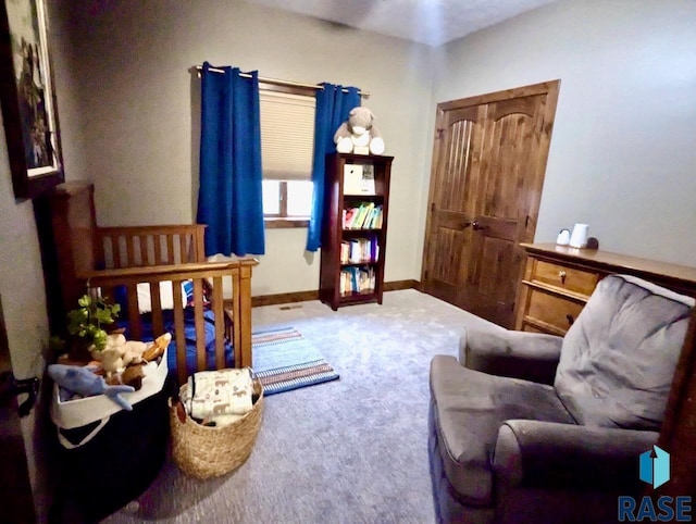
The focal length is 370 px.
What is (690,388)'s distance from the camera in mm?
543

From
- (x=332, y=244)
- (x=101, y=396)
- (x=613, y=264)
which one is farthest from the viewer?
(x=332, y=244)

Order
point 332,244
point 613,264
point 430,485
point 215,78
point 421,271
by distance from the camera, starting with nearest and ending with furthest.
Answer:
point 430,485, point 613,264, point 215,78, point 332,244, point 421,271

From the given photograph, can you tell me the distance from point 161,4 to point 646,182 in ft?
11.5

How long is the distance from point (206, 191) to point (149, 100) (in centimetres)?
77

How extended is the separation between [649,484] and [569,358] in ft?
2.71

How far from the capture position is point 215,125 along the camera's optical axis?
289 centimetres

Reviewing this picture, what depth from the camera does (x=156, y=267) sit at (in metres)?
1.57

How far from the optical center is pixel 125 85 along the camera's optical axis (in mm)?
2668

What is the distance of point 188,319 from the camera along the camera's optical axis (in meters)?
2.11

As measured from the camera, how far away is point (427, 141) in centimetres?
388

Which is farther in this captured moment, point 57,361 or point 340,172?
point 340,172

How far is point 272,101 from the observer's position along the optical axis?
10.2 ft

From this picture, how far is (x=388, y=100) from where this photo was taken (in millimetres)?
3629

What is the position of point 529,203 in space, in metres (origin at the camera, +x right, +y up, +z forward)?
(1.47, 0.47, 2.97)

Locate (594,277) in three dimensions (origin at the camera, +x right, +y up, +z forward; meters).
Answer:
(1.39, -0.09, 2.06)

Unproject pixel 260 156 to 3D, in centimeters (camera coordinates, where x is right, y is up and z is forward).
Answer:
(-73, 89, 307)

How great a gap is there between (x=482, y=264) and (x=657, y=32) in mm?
1944

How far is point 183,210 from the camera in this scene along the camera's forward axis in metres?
3.04

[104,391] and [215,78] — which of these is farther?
[215,78]

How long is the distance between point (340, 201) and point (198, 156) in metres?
1.23

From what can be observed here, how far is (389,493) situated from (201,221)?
7.89ft

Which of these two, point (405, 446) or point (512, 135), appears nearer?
point (405, 446)
